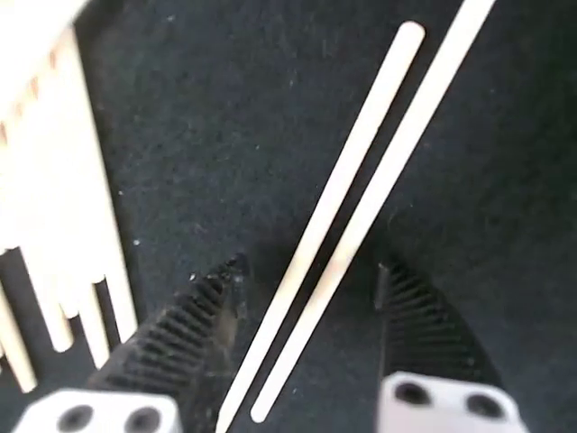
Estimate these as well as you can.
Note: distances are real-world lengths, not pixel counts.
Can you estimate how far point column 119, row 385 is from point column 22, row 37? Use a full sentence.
As the crow flies, point column 22, row 37 to point column 119, row 385 is 8.3 centimeters.
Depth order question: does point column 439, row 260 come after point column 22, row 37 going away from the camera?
yes
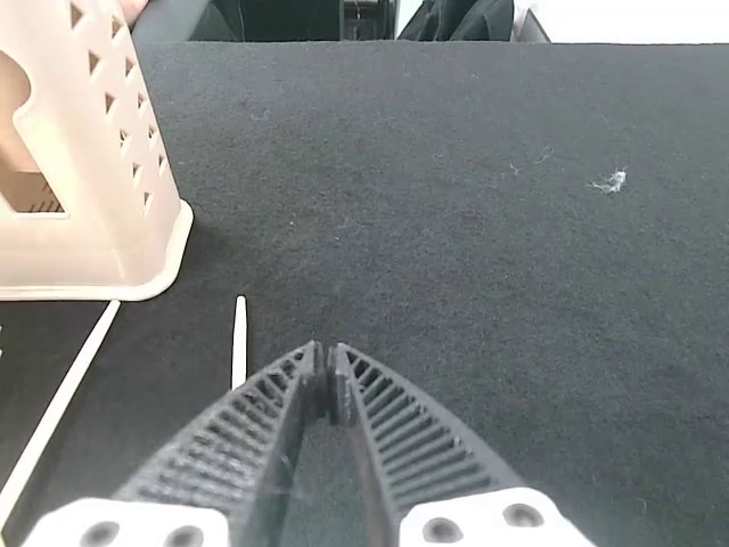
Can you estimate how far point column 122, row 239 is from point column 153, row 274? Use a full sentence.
As the crow flies, point column 153, row 274 to point column 122, row 239 is 2.7 centimeters.
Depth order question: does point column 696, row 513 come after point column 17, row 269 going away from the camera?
no
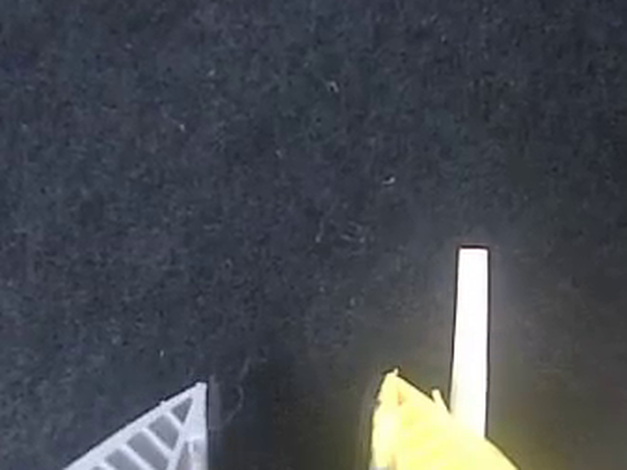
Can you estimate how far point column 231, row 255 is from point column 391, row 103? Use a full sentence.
As the crow flies, point column 391, row 103 to point column 231, row 255 is 3.5 centimeters.
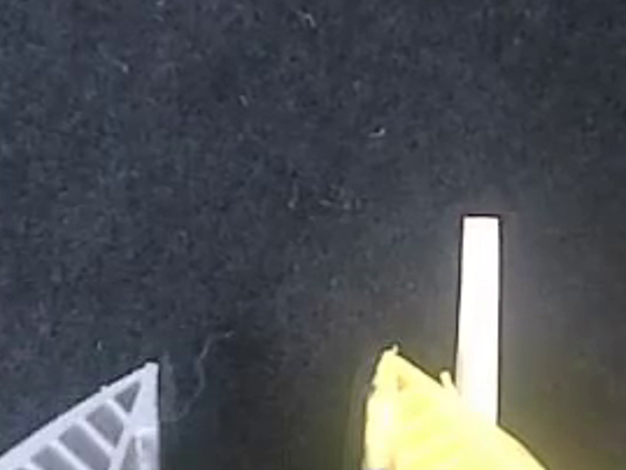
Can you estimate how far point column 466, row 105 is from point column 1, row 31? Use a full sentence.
As the crow flies, point column 1, row 31 to point column 466, row 105 is 6.0 centimeters.
